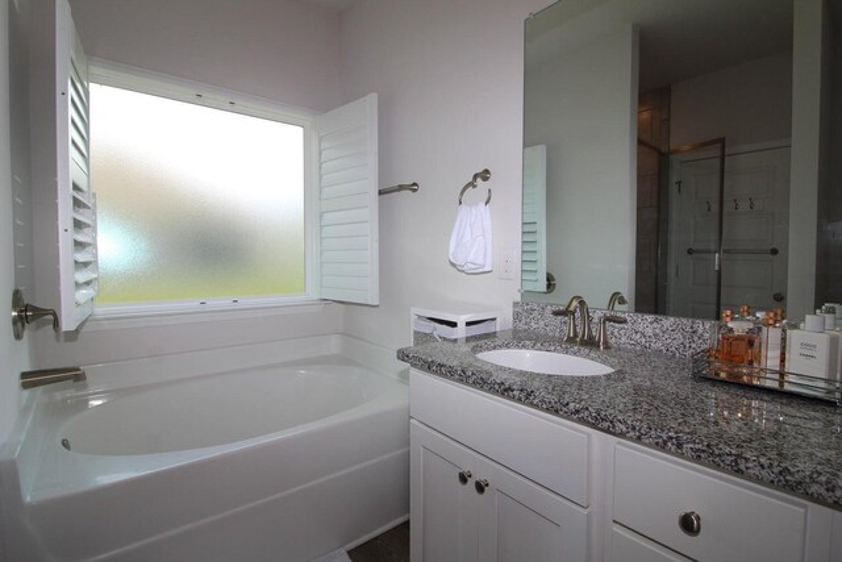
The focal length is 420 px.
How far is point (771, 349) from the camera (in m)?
0.967
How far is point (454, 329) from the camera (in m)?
1.741
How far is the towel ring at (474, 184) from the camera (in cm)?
185.5
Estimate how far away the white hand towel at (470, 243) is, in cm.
181.5
